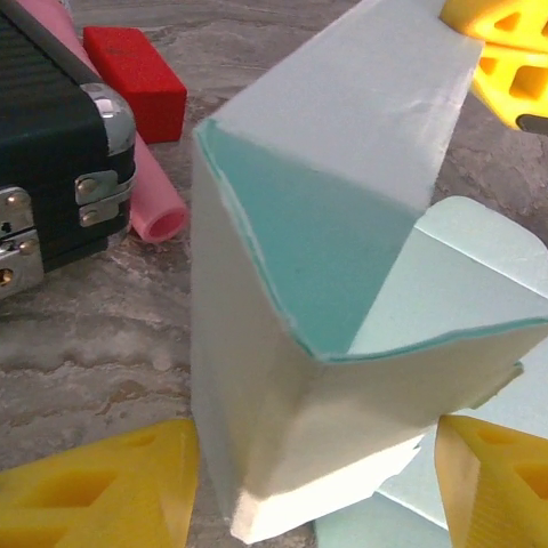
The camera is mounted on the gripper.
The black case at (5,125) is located eleven centimetres from the end effector's fingertips.
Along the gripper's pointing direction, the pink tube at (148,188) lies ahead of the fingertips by ten centimetres.
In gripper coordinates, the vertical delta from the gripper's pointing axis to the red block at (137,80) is six centimetres up.
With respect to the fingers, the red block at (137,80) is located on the left.
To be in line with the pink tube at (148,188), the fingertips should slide six centimetres left.
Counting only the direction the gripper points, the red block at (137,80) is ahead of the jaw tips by sixteen centimetres.
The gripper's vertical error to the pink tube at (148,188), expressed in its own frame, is three centimetres up.
